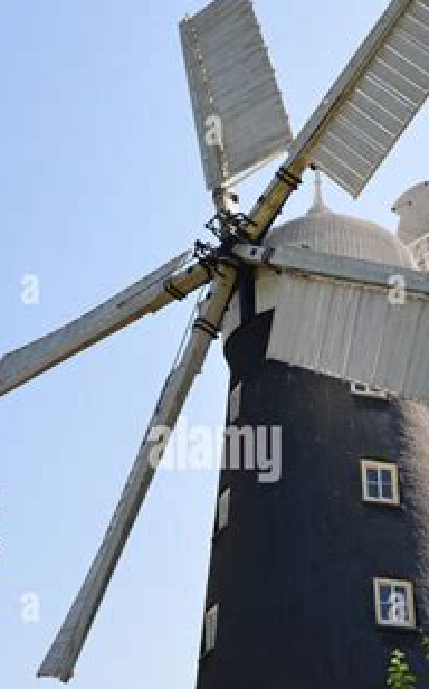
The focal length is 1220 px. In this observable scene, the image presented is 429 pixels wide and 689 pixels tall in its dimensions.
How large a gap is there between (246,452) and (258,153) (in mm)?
6613

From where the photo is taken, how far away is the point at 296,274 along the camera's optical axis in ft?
78.2

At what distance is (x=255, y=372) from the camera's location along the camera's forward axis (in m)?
25.0

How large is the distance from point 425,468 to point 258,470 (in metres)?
3.50

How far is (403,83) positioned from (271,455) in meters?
7.73

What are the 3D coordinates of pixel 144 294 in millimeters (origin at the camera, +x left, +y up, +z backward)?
(1464, 1019, -25737)

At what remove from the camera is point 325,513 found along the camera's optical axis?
23.0m

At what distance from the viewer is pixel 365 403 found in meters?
24.6

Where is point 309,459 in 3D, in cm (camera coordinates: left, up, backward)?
(-185, -224, -2363)

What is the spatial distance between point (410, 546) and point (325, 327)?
176 inches

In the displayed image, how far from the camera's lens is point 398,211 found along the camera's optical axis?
29.2 metres

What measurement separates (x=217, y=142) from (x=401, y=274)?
7.13m

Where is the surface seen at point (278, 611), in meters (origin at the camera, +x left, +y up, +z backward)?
(-1.18, -4.92, -22.12)

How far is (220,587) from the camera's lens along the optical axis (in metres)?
23.7

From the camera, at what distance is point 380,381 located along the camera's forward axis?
855 inches

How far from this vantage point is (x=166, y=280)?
25711 millimetres

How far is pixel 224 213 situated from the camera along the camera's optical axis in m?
25.7

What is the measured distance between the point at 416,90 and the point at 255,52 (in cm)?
451
